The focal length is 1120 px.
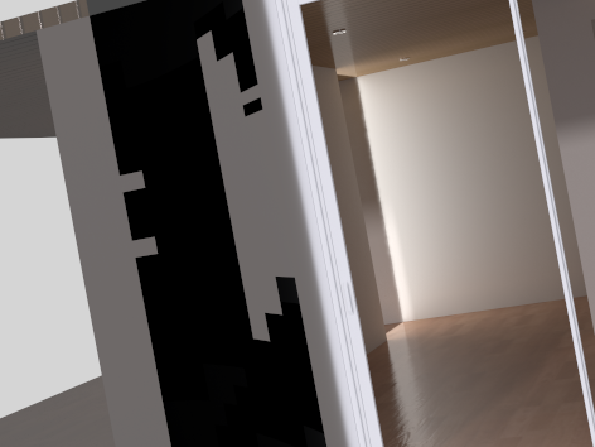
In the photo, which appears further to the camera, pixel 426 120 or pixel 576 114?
pixel 426 120

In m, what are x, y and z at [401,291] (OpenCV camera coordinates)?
(1.13, 0.73, 12.17)

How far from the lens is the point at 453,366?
348 inches

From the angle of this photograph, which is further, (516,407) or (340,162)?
(340,162)

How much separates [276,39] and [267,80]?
0.21m

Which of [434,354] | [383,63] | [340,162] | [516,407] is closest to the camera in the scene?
[516,407]

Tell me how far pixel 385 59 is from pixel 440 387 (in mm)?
4001

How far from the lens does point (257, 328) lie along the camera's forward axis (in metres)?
5.82

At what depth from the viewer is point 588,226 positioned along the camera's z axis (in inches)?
338

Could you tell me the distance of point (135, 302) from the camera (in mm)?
6047

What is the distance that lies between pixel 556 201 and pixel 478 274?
1.12 metres

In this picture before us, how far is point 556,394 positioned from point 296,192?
8.26ft

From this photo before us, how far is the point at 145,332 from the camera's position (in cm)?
604

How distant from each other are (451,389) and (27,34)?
3834 millimetres

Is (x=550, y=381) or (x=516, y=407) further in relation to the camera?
(x=550, y=381)

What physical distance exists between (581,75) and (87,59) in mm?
4134

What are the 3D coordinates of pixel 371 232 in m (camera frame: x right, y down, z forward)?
(0.80, 0.10, 12.22)

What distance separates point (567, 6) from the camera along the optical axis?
850 cm

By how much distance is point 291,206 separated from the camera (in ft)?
18.7

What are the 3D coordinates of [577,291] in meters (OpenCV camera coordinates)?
(2.87, 0.69, 11.54)

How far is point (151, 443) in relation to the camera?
609 cm

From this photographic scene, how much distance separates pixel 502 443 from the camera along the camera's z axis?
6.15 m

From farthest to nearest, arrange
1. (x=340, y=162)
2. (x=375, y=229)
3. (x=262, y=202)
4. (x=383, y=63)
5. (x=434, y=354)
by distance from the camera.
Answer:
(x=375, y=229), (x=383, y=63), (x=340, y=162), (x=434, y=354), (x=262, y=202)
